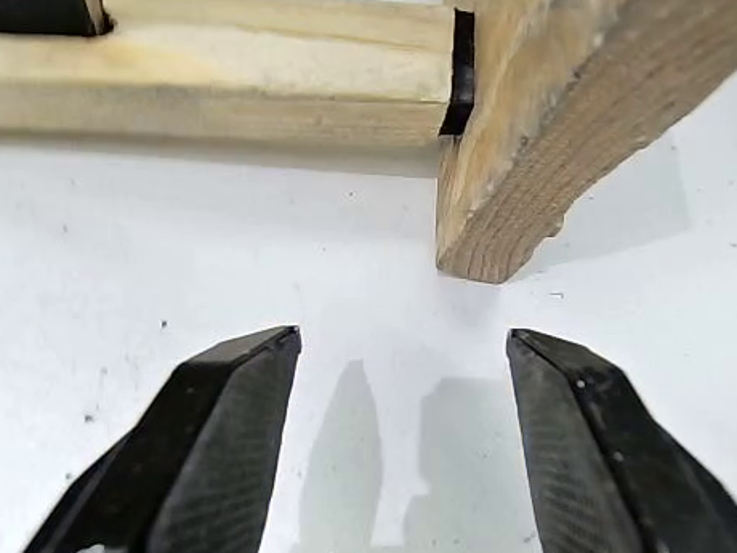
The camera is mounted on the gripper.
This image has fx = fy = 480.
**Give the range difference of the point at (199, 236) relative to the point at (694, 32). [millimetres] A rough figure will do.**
87

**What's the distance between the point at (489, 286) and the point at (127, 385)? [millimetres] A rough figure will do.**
104

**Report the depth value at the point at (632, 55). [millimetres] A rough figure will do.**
66

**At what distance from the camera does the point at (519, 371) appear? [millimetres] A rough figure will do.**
91

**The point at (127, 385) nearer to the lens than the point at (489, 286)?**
yes

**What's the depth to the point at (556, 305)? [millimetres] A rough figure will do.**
147

